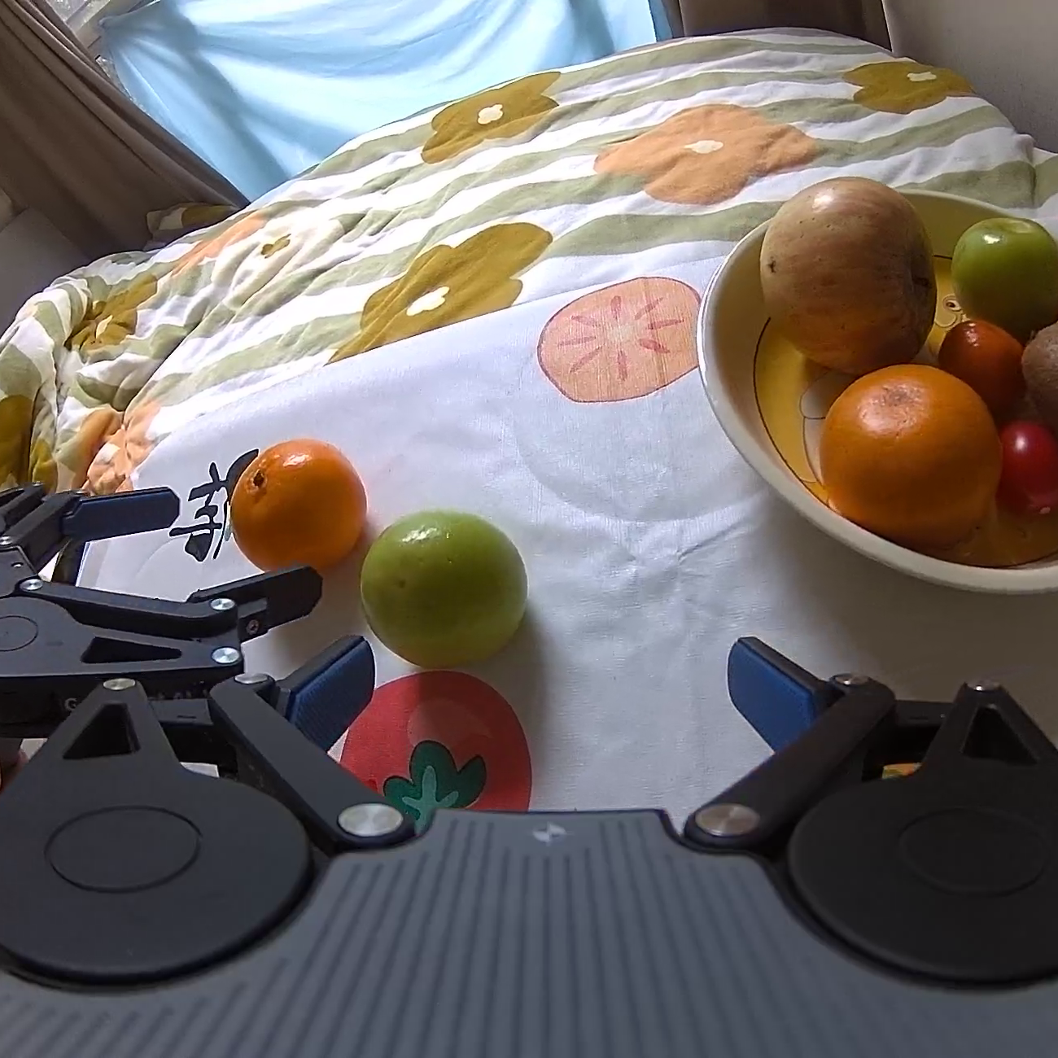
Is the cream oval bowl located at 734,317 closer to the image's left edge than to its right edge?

No.

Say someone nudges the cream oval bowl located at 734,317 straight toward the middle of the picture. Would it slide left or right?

Left.

